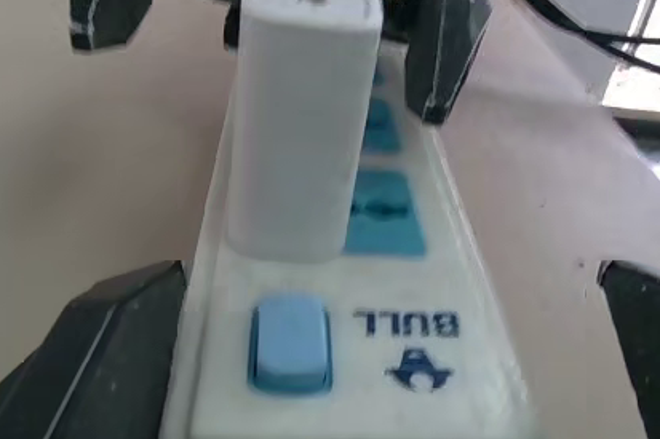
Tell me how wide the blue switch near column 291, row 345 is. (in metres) Around 0.012m.
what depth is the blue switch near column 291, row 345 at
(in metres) Around 0.093m.
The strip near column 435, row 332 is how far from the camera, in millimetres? Around 105mm.
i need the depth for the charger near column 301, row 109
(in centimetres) Around 9.8cm.
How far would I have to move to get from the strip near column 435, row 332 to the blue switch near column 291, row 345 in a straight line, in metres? Around 0.026m.
